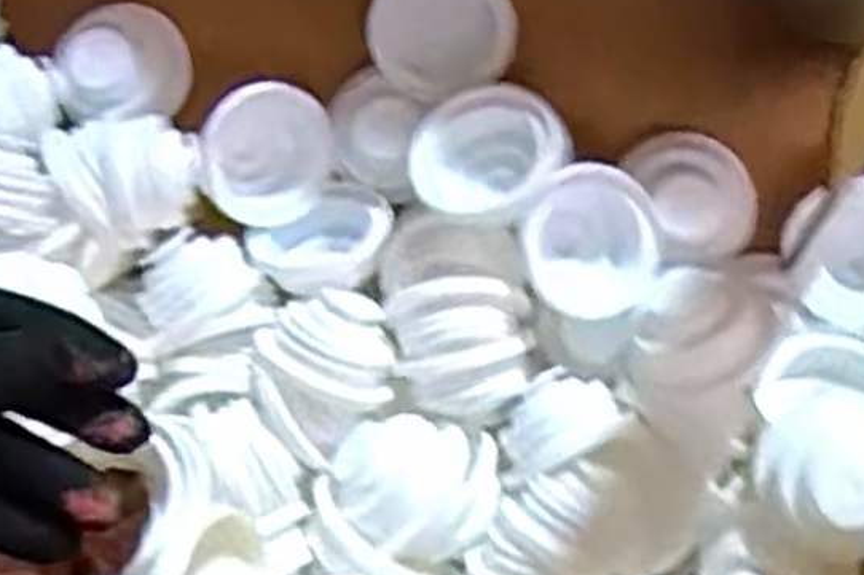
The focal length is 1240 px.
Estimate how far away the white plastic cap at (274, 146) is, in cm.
65.4
